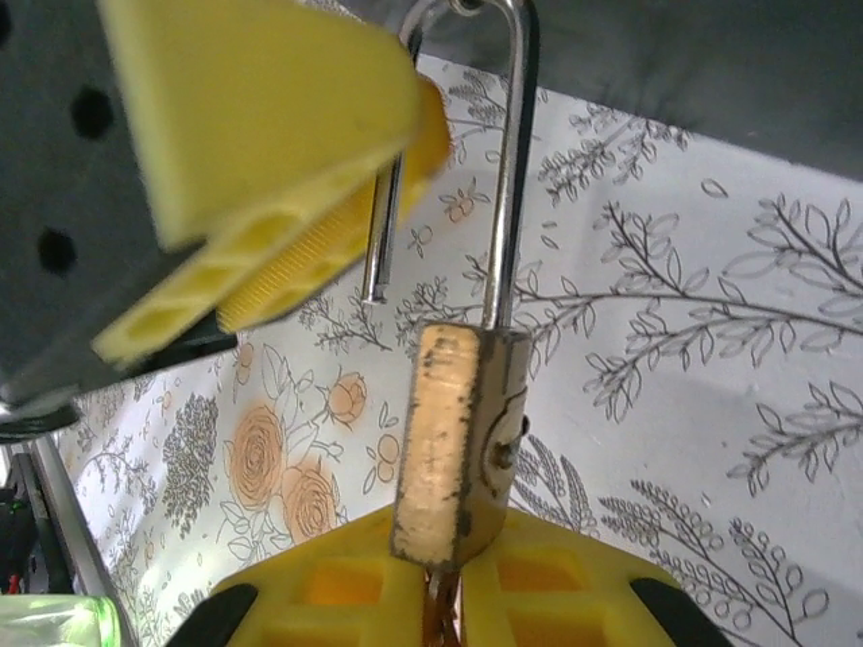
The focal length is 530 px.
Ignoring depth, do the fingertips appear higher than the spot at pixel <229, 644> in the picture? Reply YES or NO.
YES
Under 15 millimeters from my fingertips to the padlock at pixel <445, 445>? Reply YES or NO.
NO
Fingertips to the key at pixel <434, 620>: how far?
1.0 inches
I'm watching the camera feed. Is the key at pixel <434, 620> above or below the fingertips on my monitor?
below
